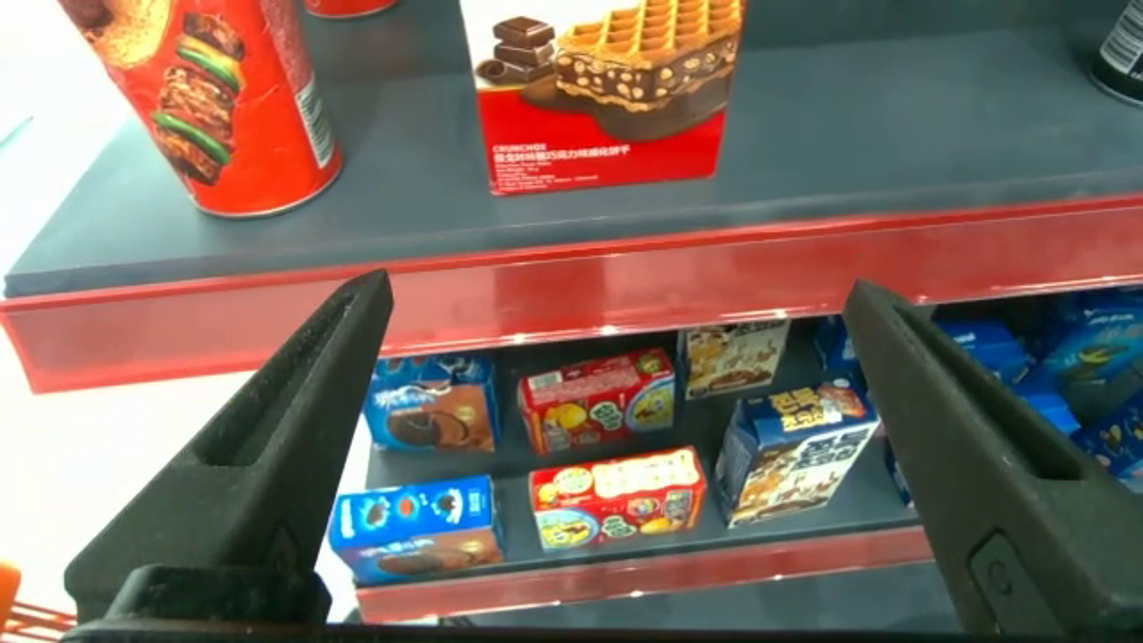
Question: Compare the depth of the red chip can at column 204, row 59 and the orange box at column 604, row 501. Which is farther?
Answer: Between the red chip can at column 204, row 59 and the orange box at column 604, row 501, the object deeper in the scene is the orange box.

